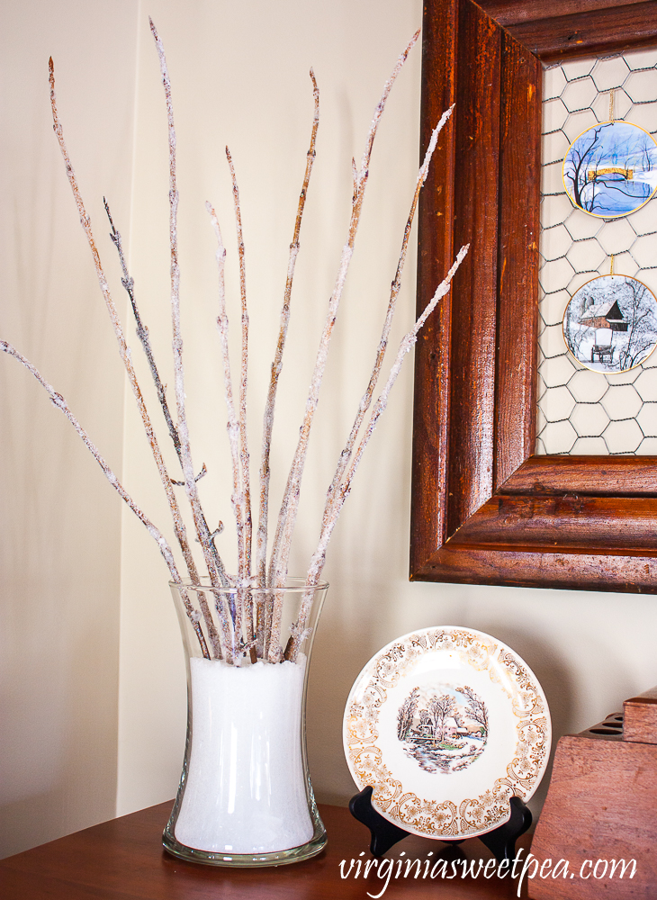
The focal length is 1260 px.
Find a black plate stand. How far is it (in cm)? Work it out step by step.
Pixel: (396, 833)
Endpoints: (351, 814), (522, 833)
Size in pixels = √((522 - 351)² + (833 - 814)²) = 172 px
Actual size ≈ 12.9 cm
Distance = focal length · actual size / size in pixels = 1260 · 12.9 / 172 = 94.5 cm
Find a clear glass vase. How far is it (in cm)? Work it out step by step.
Pixel: (247, 727)
Endpoints: (244, 865), (249, 589)
Size in pixels = √((249 - 244)² + (865 - 589)²) = 276 px
Actual size ≈ 20.9 cm
Distance = focal length · actual size / size in pixels = 1260 · 20.9 / 276 = 95.4 cm
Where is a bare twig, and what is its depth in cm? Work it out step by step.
Pixel: (180, 370)
Endpoints: (153, 28), (229, 653)
Size in pixels = √((229 - 153)² + (653 - 28)²) = 630 px
Actual size ≈ 48.7 cm
Distance = focal length · actual size / size in pixels = 1260 · 48.7 / 630 = 97.4 cm
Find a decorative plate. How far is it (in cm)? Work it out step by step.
Pixel: (447, 732)
Endpoints: (436, 627), (456, 836)
Size in pixels = √((456 - 436)² + (836 - 627)²) = 210 px
Actual size ≈ 16.3 cm
Distance = focal length · actual size / size in pixels = 1260 · 16.3 / 210 = 97.8 cm
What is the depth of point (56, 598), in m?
1.158
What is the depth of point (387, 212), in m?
1.148
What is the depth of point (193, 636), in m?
0.977
